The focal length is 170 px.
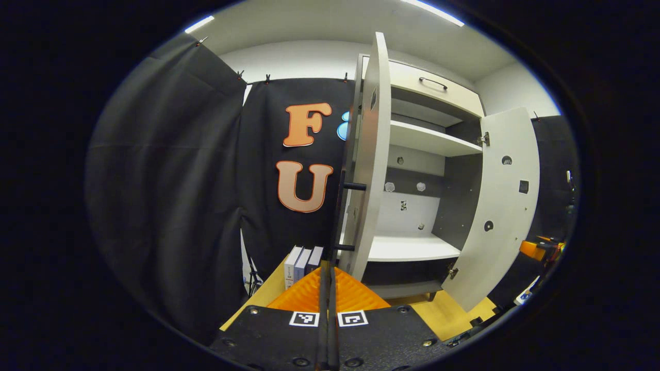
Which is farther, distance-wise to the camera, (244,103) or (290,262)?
(244,103)

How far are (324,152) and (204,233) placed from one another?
50.0 cm

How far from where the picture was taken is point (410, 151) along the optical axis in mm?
411

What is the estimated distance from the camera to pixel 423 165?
413 millimetres

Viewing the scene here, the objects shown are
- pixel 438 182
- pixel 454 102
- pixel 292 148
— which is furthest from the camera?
pixel 292 148

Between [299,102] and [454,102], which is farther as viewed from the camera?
[299,102]

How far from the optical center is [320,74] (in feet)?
1.645

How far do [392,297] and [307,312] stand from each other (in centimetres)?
31.7

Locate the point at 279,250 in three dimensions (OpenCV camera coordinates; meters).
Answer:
(-0.185, 0.263, 0.552)

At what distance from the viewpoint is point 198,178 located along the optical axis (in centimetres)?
37.9

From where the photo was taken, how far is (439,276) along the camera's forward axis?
302mm

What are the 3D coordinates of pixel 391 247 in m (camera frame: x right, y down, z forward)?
(0.134, 0.144, 0.315)

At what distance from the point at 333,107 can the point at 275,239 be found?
56.6 cm

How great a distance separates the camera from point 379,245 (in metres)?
0.321

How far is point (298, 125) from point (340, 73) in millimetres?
312

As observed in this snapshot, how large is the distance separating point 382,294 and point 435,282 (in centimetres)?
16.3

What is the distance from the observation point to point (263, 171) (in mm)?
520

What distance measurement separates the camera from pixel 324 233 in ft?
1.768

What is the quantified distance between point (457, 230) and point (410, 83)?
389 mm

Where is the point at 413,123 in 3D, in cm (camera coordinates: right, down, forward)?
(23.7, -20.5, 38.6)

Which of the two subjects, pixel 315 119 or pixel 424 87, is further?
pixel 315 119

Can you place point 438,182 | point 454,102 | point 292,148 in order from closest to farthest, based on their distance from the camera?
point 454,102
point 438,182
point 292,148

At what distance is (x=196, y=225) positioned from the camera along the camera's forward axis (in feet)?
1.214
